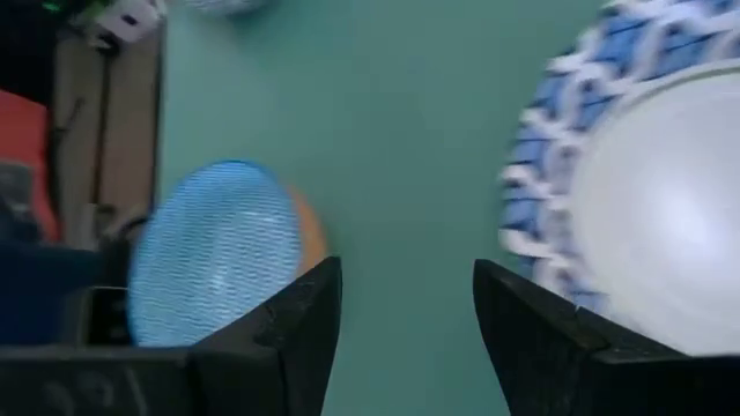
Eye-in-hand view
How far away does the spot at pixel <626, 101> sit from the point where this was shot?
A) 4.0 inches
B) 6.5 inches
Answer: B)
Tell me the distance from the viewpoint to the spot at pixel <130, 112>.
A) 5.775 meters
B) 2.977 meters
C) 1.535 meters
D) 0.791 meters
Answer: C)
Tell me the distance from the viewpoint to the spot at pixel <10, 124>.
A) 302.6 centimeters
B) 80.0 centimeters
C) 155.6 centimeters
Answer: C)
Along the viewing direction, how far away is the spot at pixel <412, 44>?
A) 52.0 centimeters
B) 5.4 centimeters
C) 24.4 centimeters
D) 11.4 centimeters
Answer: C)
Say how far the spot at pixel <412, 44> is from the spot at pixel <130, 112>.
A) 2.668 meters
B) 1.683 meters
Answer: B)
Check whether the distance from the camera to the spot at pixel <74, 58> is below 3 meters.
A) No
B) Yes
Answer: B)
